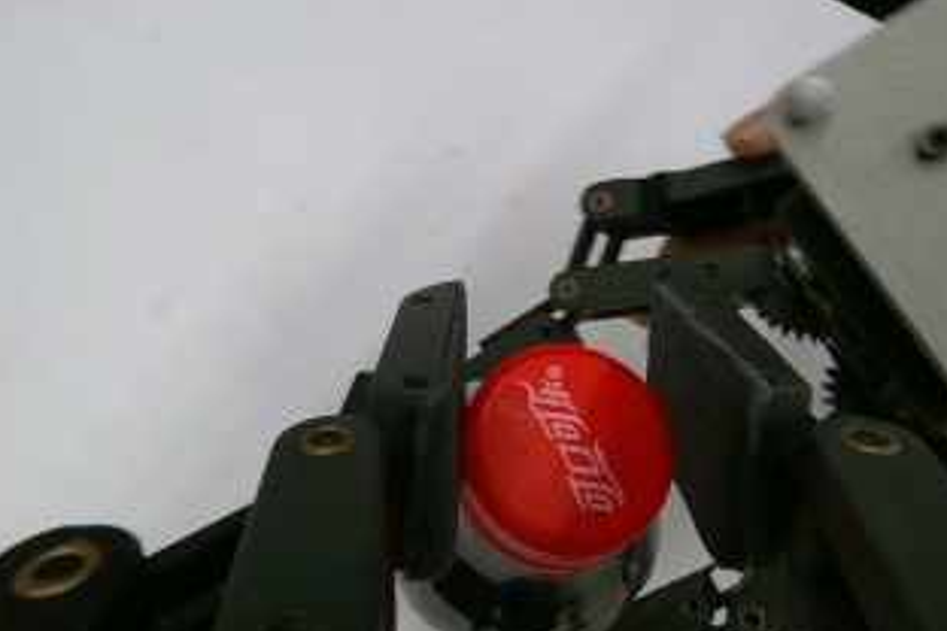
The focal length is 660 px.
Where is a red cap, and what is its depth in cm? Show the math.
Location: (569, 441)
Endpoints: (567, 347), (567, 571)
Size in pixels = 571 - 347 = 224 px
Real size: about 3.2 cm
Depth = focal length * real size / size in pixels = 660 * 3.2 / 224 = 9.4 cm
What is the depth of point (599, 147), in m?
0.350
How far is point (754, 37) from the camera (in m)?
0.400
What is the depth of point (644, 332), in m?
0.309
